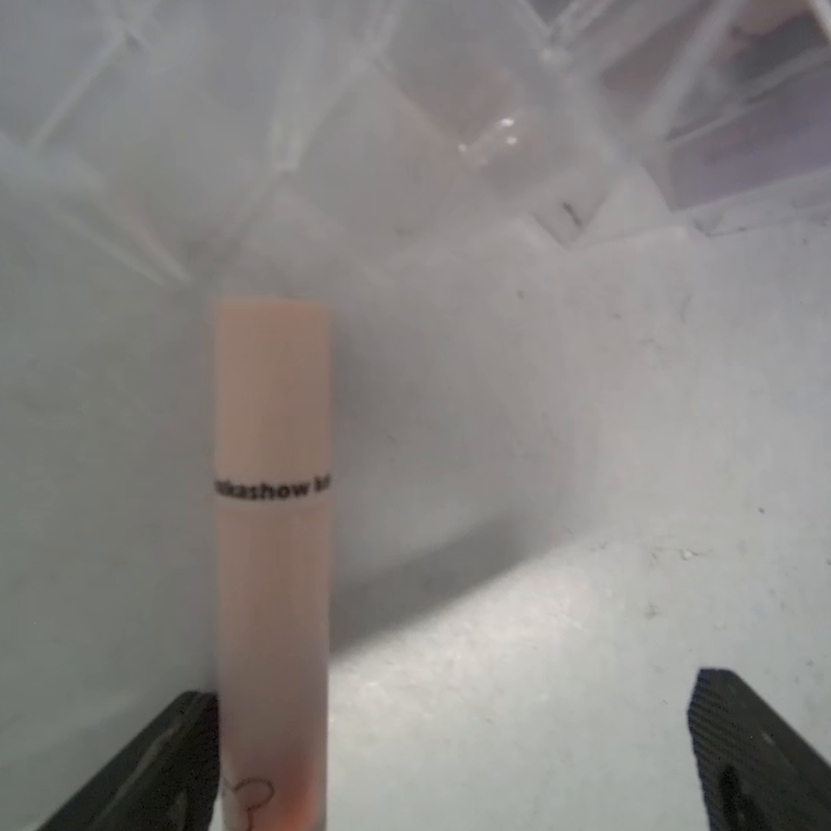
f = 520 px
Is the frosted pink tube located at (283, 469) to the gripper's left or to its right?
left

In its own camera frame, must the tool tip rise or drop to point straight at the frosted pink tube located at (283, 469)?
up

